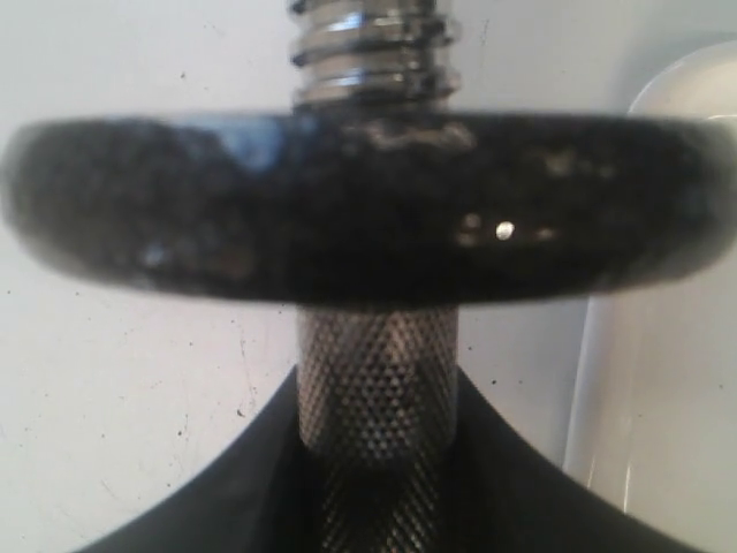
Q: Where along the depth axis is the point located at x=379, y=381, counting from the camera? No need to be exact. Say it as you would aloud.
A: Eight centimetres.
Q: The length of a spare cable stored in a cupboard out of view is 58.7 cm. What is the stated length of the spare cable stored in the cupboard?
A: 58.7 cm.
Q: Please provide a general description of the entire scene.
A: A dark, rounded, disc-like object with a glossy surface is seen close to the camera, with a ridged metal piece above it and a textured metallic cylinder below it. Behind them is a pale surface marked with small dark specks. Part of a smooth white object with a rounded corner is visible along the right side.
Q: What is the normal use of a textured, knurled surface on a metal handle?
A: Providing a secure grip.
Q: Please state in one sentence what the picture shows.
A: The picture shows a close-up of a dark, rounded disc and metallic cylindrical parts in front of a pale, speckled surface, with part of a white object at the right.
